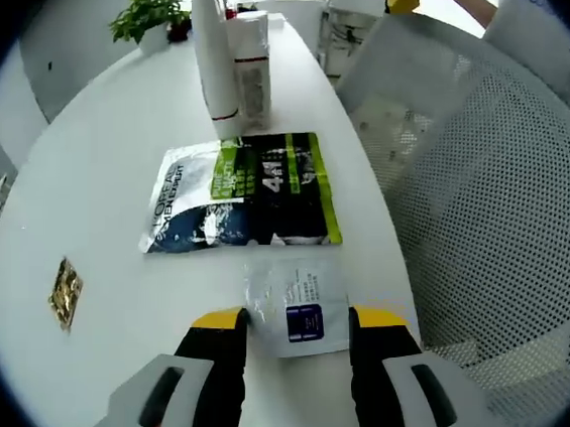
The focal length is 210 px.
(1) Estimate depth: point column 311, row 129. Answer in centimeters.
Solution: 21.1 cm
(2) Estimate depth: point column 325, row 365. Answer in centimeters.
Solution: 10.4 cm
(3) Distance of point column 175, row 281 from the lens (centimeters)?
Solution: 13.2 cm
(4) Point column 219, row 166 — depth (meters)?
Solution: 0.180 m
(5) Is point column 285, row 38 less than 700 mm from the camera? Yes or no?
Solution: Yes
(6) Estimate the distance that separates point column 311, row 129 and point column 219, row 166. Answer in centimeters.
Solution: 10.2 cm
